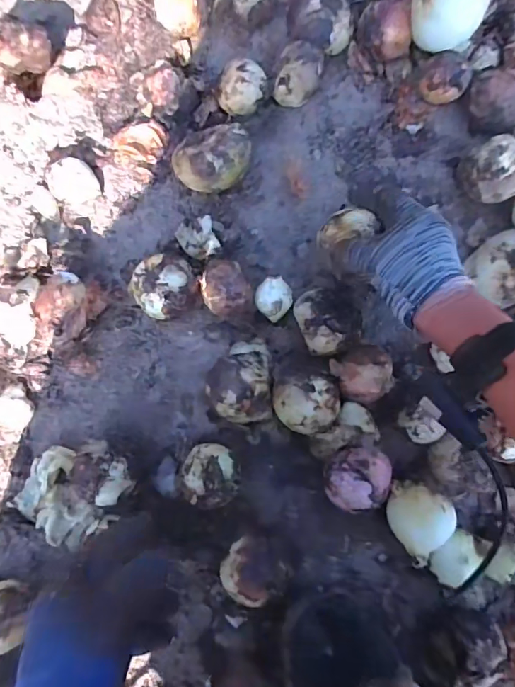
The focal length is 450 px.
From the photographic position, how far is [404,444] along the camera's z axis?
0.469 meters

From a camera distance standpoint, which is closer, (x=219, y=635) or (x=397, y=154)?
(x=219, y=635)

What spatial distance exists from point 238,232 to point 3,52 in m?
0.275

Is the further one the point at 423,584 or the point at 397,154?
the point at 397,154

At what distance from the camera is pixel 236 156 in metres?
0.435

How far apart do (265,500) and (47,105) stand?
464 mm

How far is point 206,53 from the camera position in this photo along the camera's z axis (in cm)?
49.5

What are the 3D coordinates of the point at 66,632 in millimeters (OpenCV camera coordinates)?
(-117, 177, 276)

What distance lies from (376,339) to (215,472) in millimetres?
223

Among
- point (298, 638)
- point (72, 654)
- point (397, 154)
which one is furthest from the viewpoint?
point (397, 154)

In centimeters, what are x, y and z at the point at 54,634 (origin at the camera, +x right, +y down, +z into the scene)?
(-12.4, 17.7, 27.4)

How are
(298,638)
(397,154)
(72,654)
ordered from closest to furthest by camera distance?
(72,654) → (298,638) → (397,154)

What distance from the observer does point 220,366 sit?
0.426 metres

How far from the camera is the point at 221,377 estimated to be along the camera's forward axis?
0.420m

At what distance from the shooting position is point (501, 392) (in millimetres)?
307

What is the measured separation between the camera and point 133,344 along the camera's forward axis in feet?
1.502

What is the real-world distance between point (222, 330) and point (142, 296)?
86mm

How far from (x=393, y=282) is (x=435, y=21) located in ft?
0.980

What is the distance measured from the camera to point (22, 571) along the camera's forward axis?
418 mm

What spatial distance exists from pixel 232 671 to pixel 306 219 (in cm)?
44.7

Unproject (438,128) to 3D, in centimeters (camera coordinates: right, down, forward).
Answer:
(20.8, -24.7, 51.9)

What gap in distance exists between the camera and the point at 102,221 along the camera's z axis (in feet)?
1.522
